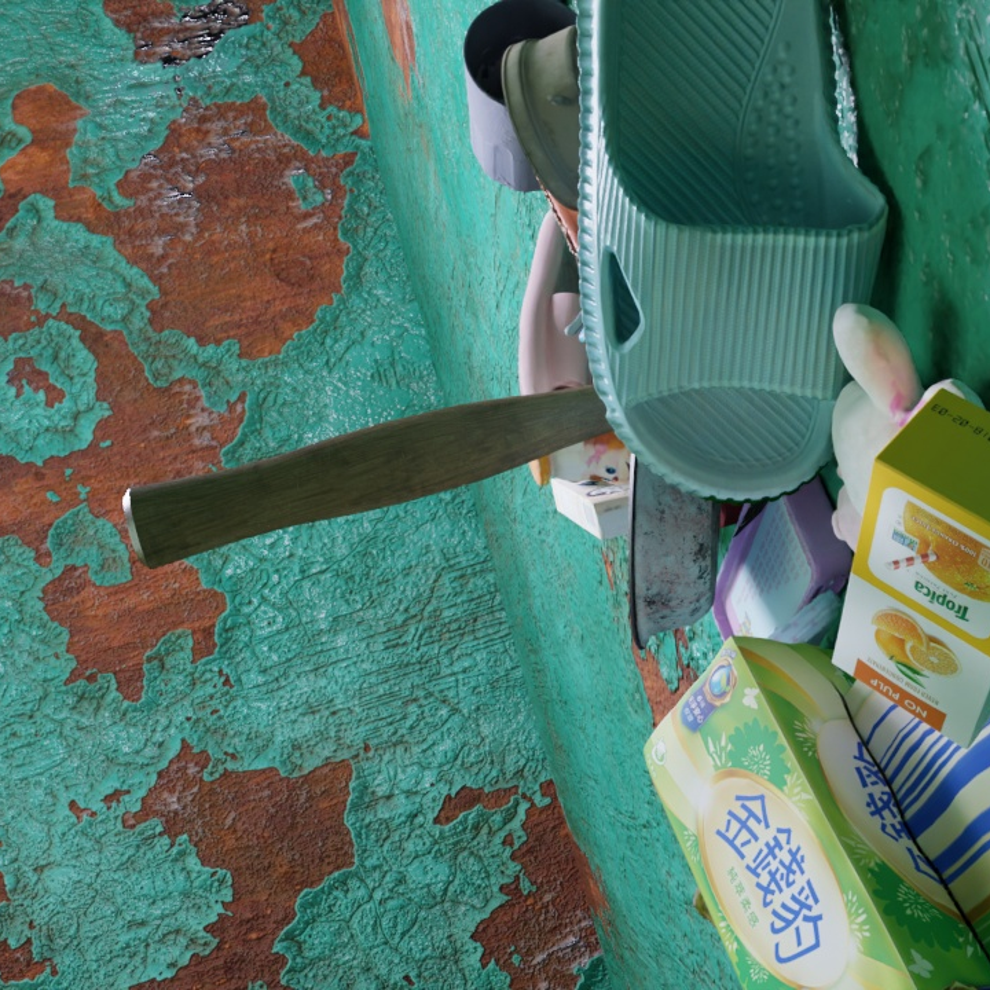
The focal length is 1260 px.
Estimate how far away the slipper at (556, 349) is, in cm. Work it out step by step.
Opposite edges: (538, 234), (550, 477)
True span across the view: about 17.0 cm
Span in pixels = sqrt((550 - 538)^2 + (477 - 234)^2) = 243 px
Distance = focal length * true span / span in pixels = 1260 * 17.0 / 243 = 88.1 cm
